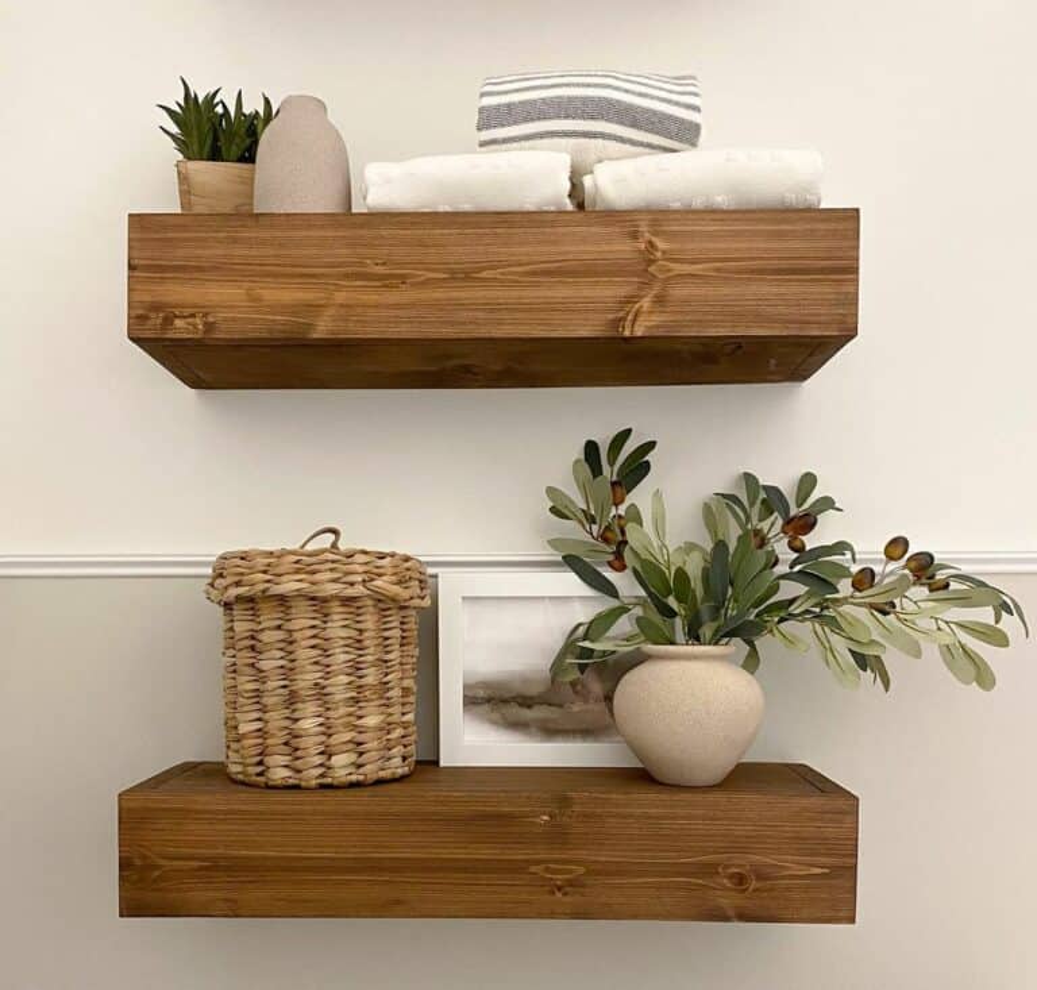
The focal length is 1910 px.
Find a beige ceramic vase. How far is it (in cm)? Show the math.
Location: (689, 713)
Opposite edges: (619, 685), (754, 738)
Size in pixels = √((754 - 619)² + (738 - 685)²) = 145 px
Actual size ≈ 12.7 cm
Depth = focal length · actual size / size in pixels = 1910 · 12.7 / 145 = 167.3 cm
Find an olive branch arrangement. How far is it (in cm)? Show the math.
Location: (758, 578)
Opposite edges: (551, 542), (1025, 631)
Size in pixels = √((1025 - 551)² + (631 - 542)²) = 482 px
Actual size ≈ 44.3 cm
Depth = focal length · actual size / size in pixels = 1910 · 44.3 / 482 = 175.5 cm
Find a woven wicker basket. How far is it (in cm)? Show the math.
Location: (319, 662)
Opposite edges: (319, 530), (319, 784)
Size in pixels = 784 - 530 = 254 px
Actual size ≈ 22.3 cm
Depth = focal length · actual size / size in pixels = 1910 · 22.3 / 254 = 167.7 cm
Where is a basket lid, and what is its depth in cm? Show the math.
Location: (319, 574)
Opposite edges: (214, 571), (427, 574)
Size in pixels = √((427 - 214)² + (574 - 571)²) = 213 px
Actual size ≈ 18.7 cm
Depth = focal length · actual size / size in pixels = 1910 · 18.7 / 213 = 167.7 cm
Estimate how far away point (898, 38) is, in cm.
188.2
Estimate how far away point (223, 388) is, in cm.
187.3
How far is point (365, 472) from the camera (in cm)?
187.3
